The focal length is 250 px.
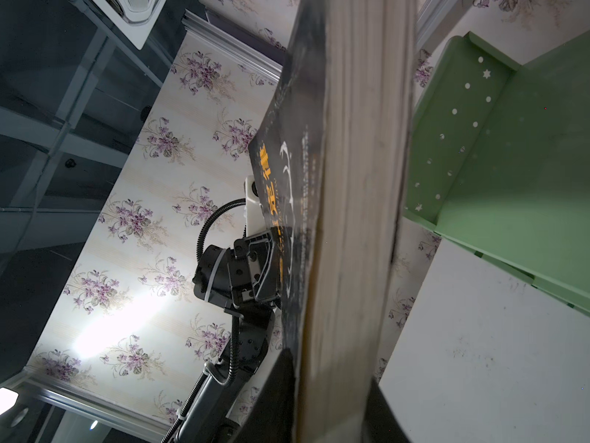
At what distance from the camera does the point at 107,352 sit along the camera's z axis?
30.21 inches

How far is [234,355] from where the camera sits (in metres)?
0.385

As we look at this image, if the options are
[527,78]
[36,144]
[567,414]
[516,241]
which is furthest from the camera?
[36,144]

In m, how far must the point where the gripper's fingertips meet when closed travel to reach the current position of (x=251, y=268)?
0.216

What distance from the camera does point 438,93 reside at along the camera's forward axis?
0.274m

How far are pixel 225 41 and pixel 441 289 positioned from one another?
2.918 feet

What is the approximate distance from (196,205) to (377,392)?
2.561 ft

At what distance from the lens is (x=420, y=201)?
295 millimetres

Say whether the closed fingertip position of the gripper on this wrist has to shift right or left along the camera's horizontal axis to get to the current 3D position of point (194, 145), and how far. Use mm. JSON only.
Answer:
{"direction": "left", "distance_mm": 306}

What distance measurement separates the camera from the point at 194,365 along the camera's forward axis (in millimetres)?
779

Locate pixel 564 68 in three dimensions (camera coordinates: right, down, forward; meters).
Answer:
(0.240, -0.127, 0.201)

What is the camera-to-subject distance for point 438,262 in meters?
0.690

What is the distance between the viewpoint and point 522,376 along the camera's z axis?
1.220 ft

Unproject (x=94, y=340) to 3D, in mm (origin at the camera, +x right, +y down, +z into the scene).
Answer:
(-572, 320, 766)

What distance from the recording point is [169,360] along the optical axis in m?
0.775

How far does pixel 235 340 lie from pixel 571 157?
416mm

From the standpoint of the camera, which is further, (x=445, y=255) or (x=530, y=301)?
(x=445, y=255)

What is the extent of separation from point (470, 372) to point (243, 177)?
2.350ft

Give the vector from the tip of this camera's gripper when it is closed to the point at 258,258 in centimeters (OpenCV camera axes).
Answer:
(-5.1, -0.9, 20.5)

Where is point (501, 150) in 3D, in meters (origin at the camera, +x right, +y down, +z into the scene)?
(0.211, -0.067, 0.235)

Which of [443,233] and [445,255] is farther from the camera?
[445,255]

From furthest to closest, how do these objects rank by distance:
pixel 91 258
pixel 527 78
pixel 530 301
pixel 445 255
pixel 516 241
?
pixel 91 258 → pixel 445 255 → pixel 530 301 → pixel 527 78 → pixel 516 241

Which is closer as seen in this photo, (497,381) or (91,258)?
(497,381)

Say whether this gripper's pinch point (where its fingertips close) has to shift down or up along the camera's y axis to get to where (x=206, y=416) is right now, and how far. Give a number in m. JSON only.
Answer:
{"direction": "down", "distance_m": 0.241}

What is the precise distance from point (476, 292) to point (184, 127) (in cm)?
87.0

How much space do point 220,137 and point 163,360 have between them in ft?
2.109

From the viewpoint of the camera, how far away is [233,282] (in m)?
0.312
